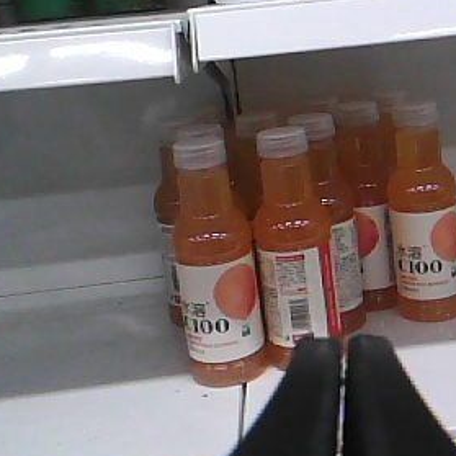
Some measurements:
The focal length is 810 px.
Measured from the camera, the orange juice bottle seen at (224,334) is 64 cm away.
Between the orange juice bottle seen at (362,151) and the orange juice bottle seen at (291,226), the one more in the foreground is the orange juice bottle seen at (291,226).
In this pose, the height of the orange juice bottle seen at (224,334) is 19 cm.
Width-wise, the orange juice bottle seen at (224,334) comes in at 6 cm.
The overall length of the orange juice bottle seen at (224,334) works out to 20 cm.
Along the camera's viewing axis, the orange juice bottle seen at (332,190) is 68 cm out.
